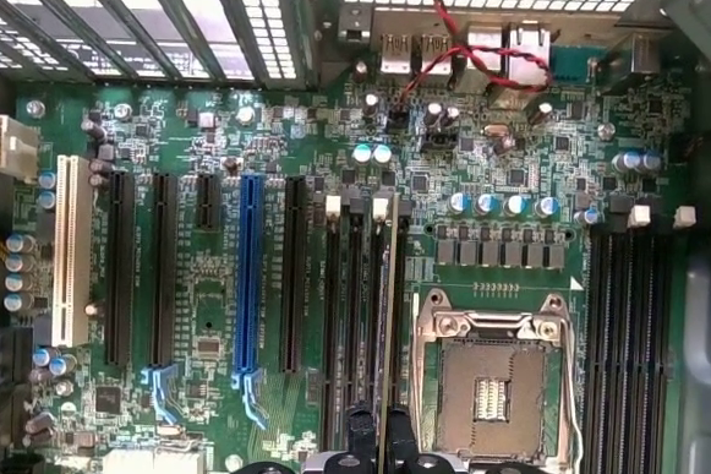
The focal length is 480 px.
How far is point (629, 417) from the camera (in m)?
0.22
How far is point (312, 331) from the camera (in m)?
0.23
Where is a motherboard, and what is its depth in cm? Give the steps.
Position in the image: (251, 263)
Opposite edges: (9, 308), (671, 275)
Span in the image = √((671 − 9)² + (308 − 275)²) = 663 px
True span ≈ 30.6 cm
Depth = focal length × true span ÷ span in the image = 480 × 30.6 ÷ 663 = 22.2 cm
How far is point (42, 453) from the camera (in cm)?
22.8
